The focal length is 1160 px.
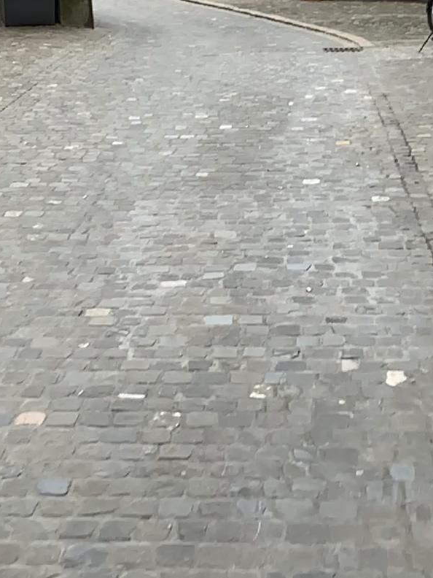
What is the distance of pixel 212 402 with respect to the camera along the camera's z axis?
3.55 metres

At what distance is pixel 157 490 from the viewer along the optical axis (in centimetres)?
307

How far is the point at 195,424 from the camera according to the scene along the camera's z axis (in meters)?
3.42

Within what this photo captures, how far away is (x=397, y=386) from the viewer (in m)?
3.64

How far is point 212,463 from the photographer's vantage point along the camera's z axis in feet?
10.5
